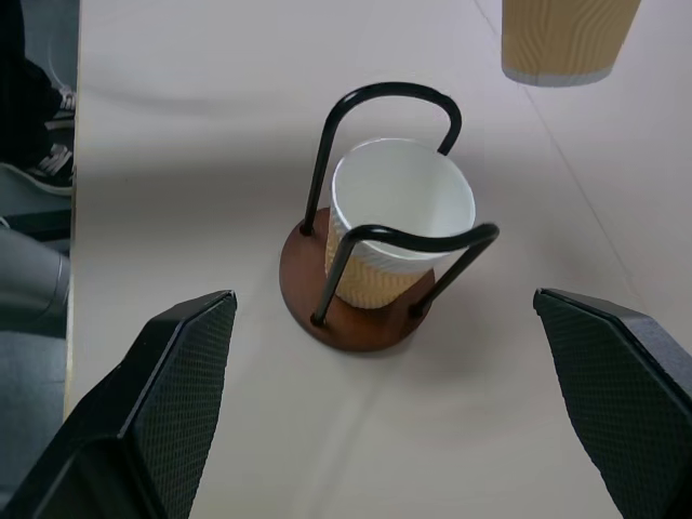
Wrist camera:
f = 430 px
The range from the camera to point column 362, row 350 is 0.27 m.
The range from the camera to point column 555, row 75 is 0.20 m.
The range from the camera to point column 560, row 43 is 0.19 m.
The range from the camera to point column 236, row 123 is 0.33 m.
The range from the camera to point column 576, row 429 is 0.09 m.
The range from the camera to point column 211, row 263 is 0.28 m.
